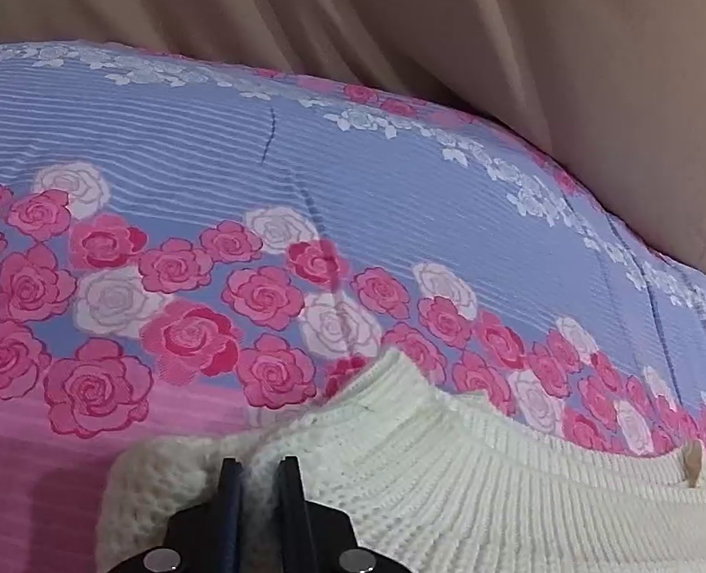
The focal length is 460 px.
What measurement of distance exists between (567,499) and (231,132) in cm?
25.6

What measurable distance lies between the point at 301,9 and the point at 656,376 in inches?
16.79

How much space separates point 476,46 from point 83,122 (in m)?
0.33

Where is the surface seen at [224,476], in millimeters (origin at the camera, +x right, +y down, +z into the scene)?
(-29, 44, 99)

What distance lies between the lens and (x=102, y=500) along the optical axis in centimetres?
10.3

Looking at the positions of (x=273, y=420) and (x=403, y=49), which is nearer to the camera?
(x=273, y=420)

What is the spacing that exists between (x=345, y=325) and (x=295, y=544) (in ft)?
0.40

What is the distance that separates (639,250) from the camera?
0.45 m

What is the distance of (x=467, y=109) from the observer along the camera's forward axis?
45.4 cm

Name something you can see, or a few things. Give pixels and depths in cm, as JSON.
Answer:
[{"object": "white knit sweater", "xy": [522, 540], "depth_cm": 14.6}, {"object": "rose-patterned bedspread", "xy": [33, 163], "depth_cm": 18.3}]

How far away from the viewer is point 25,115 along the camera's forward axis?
20.3 centimetres

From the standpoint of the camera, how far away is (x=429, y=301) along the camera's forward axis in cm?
23.2

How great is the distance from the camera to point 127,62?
0.27 m

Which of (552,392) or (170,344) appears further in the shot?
(552,392)

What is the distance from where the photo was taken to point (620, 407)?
246 mm

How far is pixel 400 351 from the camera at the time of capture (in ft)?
0.62

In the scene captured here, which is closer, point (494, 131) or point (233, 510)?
point (233, 510)

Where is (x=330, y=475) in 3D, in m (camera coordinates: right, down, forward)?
(-0.006, 0.058, 0.134)
